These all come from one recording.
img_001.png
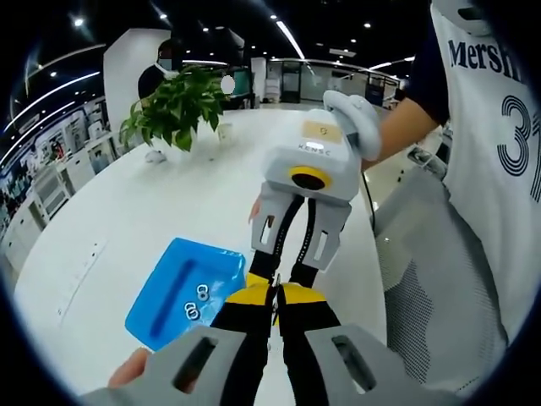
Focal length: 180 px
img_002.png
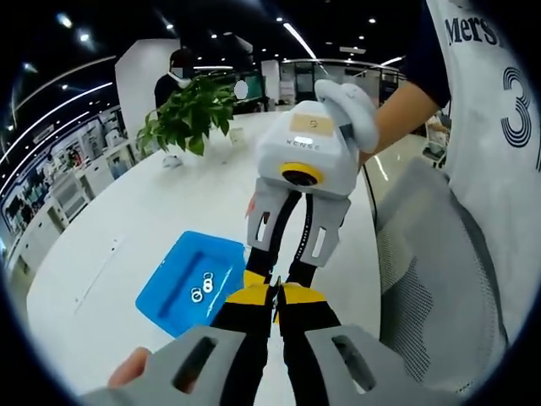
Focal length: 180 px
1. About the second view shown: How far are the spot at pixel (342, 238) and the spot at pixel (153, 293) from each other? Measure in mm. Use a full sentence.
Taking depth into account, the spot at pixel (342, 238) and the spot at pixel (153, 293) are 345 mm apart.
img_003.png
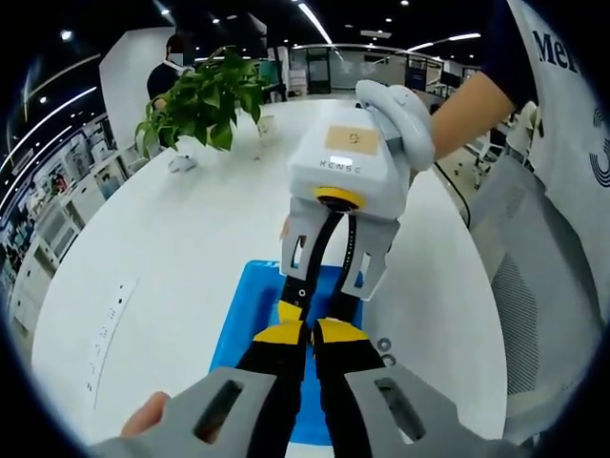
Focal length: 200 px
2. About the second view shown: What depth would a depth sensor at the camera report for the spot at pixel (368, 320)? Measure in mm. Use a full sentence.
The camera sees the spot at pixel (368, 320) at a depth of 186 mm.
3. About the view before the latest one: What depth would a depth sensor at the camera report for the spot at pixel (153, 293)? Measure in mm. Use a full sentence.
The spot at pixel (153, 293) appears at a camera distance of 205 mm.
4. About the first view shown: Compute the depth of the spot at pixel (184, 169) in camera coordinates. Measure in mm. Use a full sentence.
The camera sees the spot at pixel (184, 169) at a depth of 546 mm.
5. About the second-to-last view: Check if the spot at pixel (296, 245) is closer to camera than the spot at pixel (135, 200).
Yes.
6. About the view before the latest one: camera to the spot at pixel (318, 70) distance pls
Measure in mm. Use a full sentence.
From where the picture was taken, the spot at pixel (318, 70) is about 4749 mm away.
